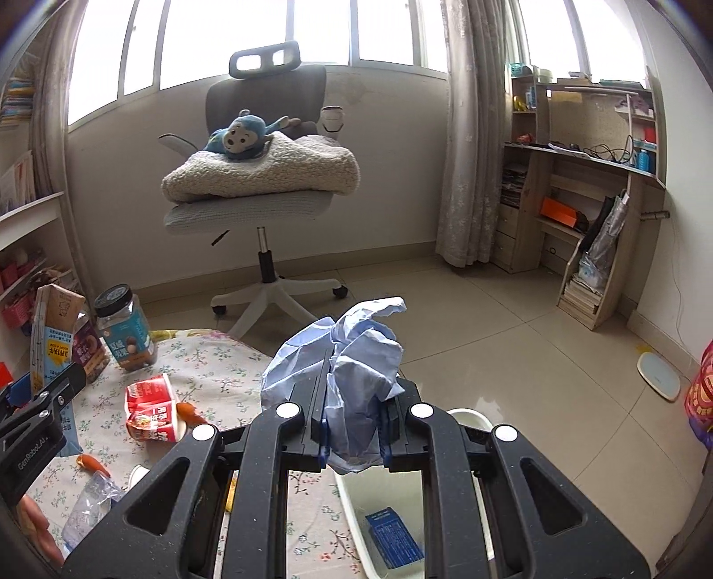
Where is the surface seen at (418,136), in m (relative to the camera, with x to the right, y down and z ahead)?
(0.328, -0.821, 1.265)

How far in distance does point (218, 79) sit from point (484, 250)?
1.599m

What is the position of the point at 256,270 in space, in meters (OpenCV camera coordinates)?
(-0.505, -0.105, 1.330)

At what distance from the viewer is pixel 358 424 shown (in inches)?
3.35

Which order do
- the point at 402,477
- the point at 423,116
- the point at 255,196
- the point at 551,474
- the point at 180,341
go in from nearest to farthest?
1. the point at 551,474
2. the point at 402,477
3. the point at 180,341
4. the point at 255,196
5. the point at 423,116

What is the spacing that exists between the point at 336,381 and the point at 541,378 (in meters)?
0.897

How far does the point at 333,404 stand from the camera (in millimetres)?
86

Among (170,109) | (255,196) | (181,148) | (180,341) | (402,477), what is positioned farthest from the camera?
(170,109)

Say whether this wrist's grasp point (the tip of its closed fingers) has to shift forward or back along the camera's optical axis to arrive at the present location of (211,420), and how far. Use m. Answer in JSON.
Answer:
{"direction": "forward", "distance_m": 0.216}

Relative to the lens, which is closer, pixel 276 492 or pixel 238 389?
pixel 276 492

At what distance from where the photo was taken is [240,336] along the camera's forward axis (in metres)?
0.856

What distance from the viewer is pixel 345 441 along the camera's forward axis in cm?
8.3

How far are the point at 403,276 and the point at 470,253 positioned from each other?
14.85 inches

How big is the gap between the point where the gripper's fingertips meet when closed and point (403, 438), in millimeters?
60

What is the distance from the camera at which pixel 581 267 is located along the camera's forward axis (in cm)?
92.0

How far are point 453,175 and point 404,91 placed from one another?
528 mm

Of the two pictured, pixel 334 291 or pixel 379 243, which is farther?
pixel 379 243

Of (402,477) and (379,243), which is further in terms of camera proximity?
(379,243)

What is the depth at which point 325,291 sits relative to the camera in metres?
1.221

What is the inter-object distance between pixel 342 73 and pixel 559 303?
1516 millimetres

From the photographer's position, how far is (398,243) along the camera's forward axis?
1.513m

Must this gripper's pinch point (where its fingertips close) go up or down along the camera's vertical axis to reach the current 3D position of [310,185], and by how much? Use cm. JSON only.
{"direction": "up", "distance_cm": 29.3}

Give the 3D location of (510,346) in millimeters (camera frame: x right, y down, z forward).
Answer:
(548, 197, 861)

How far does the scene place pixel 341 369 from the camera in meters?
0.087

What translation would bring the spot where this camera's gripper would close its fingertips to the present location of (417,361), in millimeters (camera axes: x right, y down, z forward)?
(190, 186, 703)

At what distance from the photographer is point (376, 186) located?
1.338 m

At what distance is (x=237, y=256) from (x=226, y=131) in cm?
73.5
